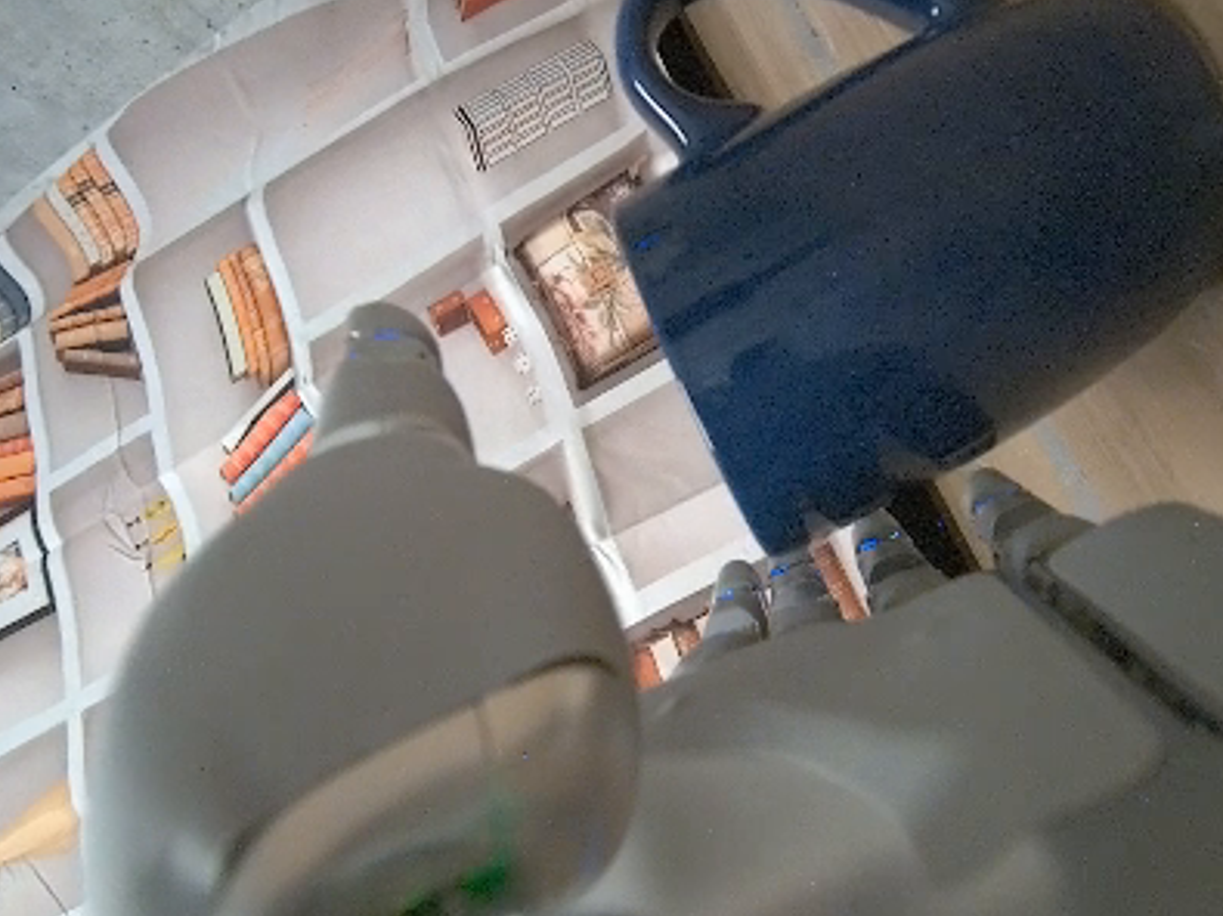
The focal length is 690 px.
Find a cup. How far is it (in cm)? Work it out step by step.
Location: (930, 218)
Endpoints: (645, 293), (1180, 25)
Apparent size = √((1180 - 645)² + (293 - 25)²) = 598 px
True size ≈ 10.4 cm
Depth = focal length × true size / apparent size = 690 × 10.4 / 598 = 12.0 cm
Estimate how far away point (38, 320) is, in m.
0.704
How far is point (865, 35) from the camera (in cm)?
25.2
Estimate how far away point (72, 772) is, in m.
0.581
